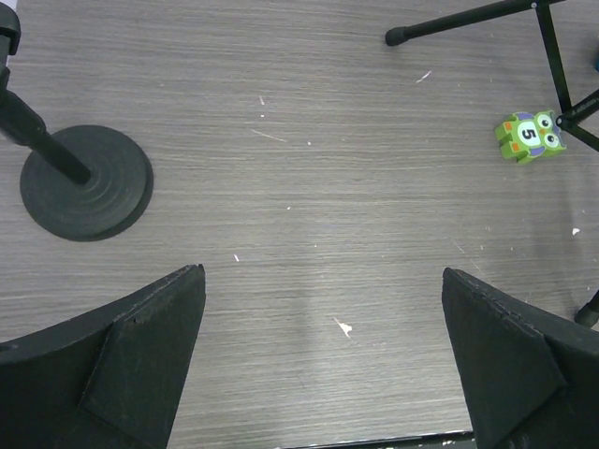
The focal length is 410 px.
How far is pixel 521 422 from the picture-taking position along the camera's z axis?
8.5cm

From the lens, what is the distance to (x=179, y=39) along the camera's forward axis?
43.3 cm

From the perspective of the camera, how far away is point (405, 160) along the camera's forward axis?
1.389ft

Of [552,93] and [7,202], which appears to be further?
[552,93]

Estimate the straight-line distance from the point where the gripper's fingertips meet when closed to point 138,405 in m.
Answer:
0.073

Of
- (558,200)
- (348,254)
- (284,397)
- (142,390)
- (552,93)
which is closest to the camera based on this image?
(142,390)

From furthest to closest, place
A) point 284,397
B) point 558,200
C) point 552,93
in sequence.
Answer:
point 552,93
point 558,200
point 284,397

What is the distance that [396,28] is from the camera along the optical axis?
0.441 metres

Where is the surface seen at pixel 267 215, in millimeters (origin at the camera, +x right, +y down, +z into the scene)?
(-30, -9, 397)

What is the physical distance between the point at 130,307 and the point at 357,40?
1.414ft

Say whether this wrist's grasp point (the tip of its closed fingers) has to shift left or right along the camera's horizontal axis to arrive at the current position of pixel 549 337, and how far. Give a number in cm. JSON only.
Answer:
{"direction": "right", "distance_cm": 4.1}

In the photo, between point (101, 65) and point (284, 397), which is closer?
point (284, 397)

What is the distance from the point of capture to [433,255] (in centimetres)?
40.1

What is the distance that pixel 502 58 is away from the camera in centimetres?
46.6

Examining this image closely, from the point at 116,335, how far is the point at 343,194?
1.096ft

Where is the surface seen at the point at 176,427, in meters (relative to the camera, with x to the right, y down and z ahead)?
(-0.104, 0.172, 0.348)

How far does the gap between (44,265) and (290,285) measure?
21.7 centimetres

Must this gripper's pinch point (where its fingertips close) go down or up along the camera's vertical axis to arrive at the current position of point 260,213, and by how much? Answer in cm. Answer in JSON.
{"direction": "up", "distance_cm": 2.9}

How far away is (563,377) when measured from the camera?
0.227 ft

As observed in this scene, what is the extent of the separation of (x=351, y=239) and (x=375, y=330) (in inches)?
3.55

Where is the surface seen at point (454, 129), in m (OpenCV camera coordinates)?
(0.173, -0.106, 0.438)

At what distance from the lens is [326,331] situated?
1.232ft

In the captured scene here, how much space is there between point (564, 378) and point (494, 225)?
38.2cm

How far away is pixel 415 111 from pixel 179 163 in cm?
25.5

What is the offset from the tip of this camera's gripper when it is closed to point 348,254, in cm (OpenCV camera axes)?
(4.0, 1.1, 24.5)

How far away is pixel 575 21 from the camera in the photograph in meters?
0.490

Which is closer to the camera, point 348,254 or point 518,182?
point 348,254
